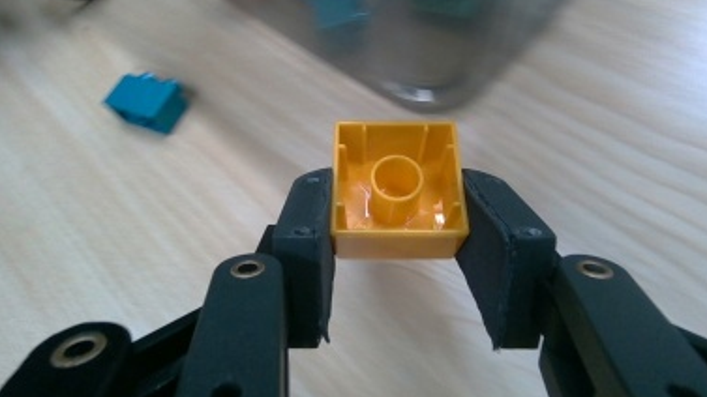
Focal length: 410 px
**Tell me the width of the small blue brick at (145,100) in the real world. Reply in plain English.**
Roughly 3.5 centimeters.

